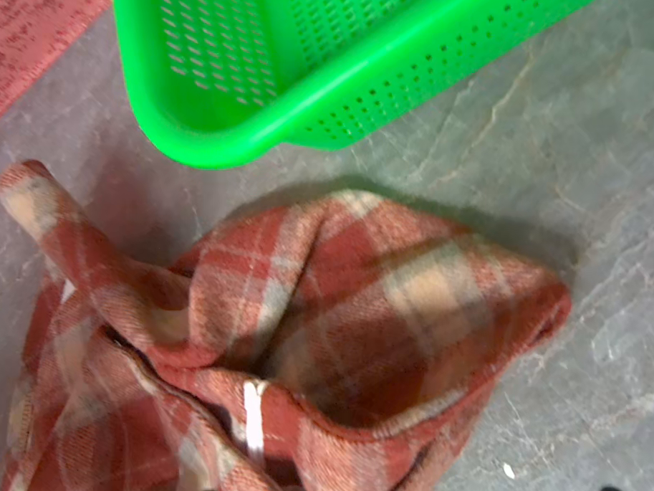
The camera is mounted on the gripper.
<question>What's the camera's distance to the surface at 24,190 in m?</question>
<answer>0.334 m</answer>
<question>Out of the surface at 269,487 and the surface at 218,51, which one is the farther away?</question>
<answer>the surface at 218,51</answer>
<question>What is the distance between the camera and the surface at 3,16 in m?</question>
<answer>0.475 m</answer>
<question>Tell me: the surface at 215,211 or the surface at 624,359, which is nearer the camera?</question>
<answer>the surface at 624,359</answer>
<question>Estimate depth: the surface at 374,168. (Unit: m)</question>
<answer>0.279 m</answer>
